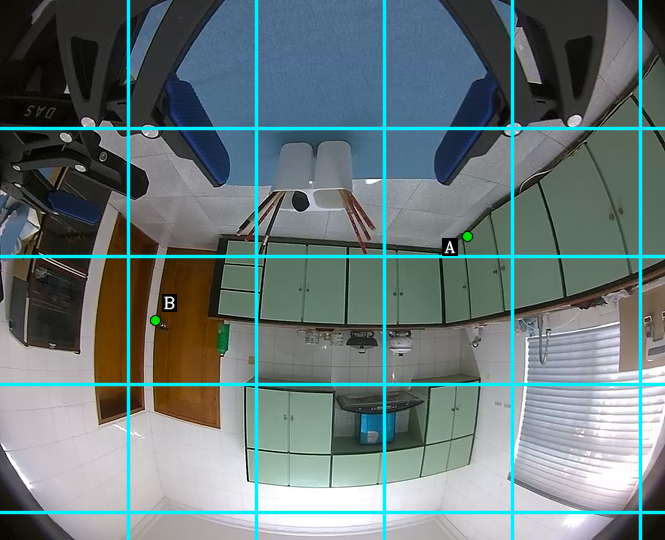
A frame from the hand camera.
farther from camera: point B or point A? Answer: point B
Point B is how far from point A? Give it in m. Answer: 3.25
